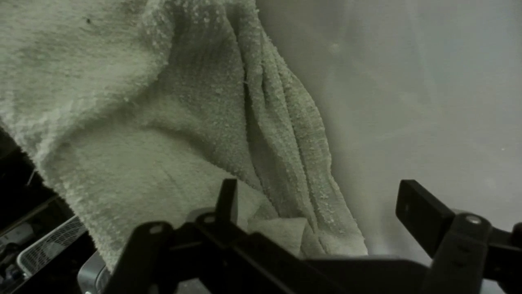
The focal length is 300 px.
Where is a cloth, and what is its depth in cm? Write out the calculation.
Position in the image: (156, 102)
Endpoints: (12, 136), (321, 120)
Size in pixels = sqrt((321 - 12)**2 + (136 - 120)**2) = 309 px
Actual size ~ 16.6 cm
Distance = focal length * actual size / size in pixels = 300 * 16.6 / 309 = 16.1 cm
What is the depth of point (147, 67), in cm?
15.1
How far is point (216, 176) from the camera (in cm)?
20.5
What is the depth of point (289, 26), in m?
0.179
